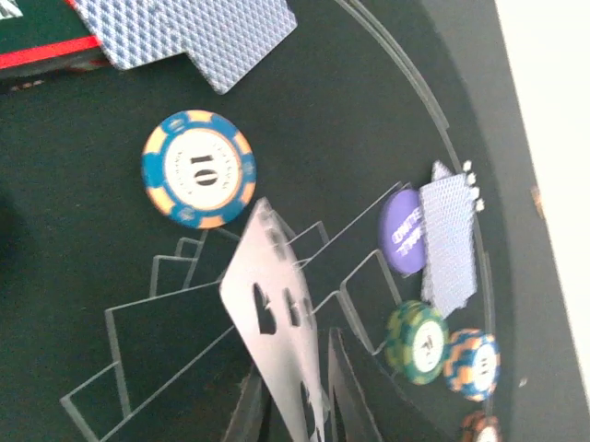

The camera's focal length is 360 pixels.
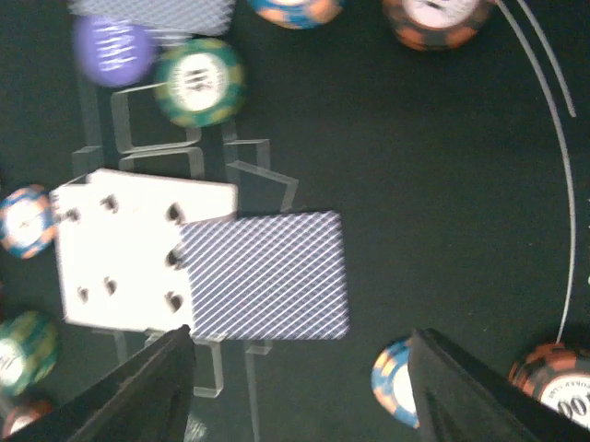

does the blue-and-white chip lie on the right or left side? Right.
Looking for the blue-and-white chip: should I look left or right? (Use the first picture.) Left.
